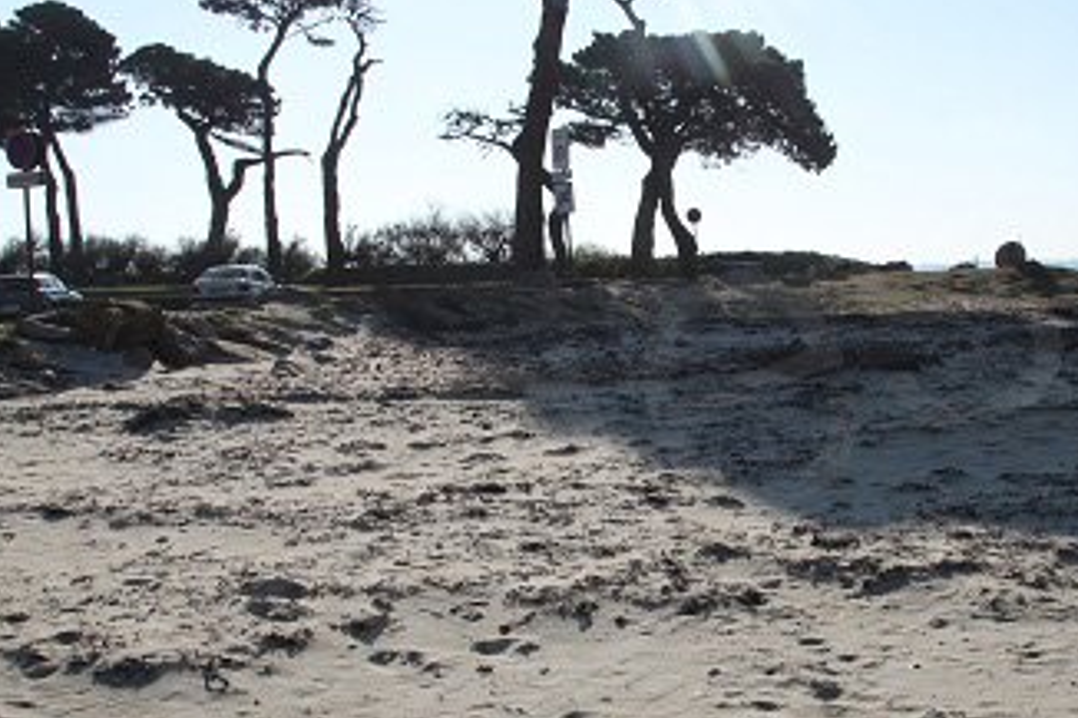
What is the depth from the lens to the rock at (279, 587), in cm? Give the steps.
Opposite edges: (240, 587), (310, 591)
Actual size across the view ≈ 32.0 cm
Apparent size = √((310 − 240)² + (591 − 587)²) = 70 px
Focal length ≈ 1520 px
Depth = focal length × actual size / apparent size = 1520 × 32.0 / 70 = 694.9 cm
